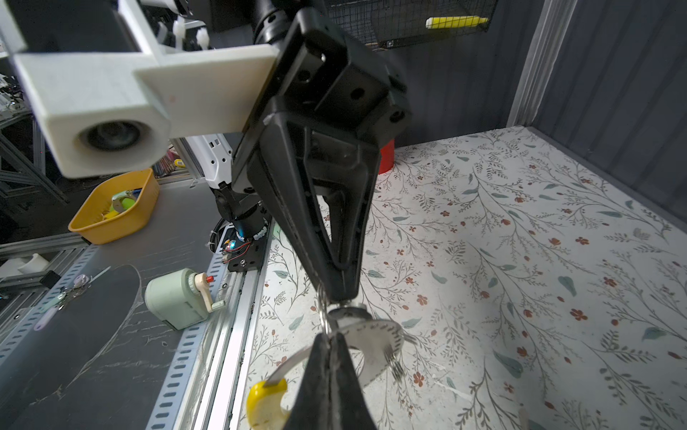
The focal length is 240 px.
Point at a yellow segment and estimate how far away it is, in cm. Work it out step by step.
Position in the image: (435, 23)
Opposite edges: (425, 23), (488, 20)
Apparent size = sqrt((488 - 425)^2 + (23 - 20)^2) = 63 px
Actual size: about 11.8 cm
Distance from the camera = focal length * actual size / apparent size = 240 * 11.8 / 63 = 45.0 cm
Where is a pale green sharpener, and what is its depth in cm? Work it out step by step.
Position in the image: (177, 293)
Opposite edges: (166, 274), (197, 322)
Apparent size = sqrt((197 - 166)^2 + (322 - 274)^2) = 57 px
Actual size: about 9.0 cm
Distance from the camera = focal length * actual size / apparent size = 240 * 9.0 / 57 = 37.9 cm
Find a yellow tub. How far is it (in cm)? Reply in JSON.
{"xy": [101, 232], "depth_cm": 59.7}
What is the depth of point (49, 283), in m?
0.544
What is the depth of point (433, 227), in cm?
47.9
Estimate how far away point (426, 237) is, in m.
0.464
